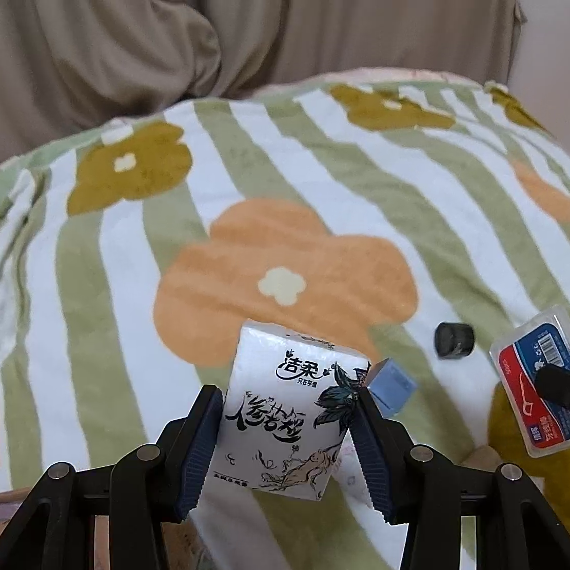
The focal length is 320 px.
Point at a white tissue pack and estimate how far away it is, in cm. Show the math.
Location: (285, 416)
Edges: (224, 398), (346, 429)
Size in the image = √((346 - 224)² + (429 - 398)²) = 126 px
Real size ≈ 4.4 cm
Distance from the camera = focal length · real size / size in the image = 320 · 4.4 / 126 = 11.2 cm
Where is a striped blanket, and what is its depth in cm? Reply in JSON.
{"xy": [79, 287], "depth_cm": 34.0}
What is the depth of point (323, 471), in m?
0.107
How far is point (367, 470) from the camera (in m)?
0.086
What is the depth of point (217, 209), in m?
0.390
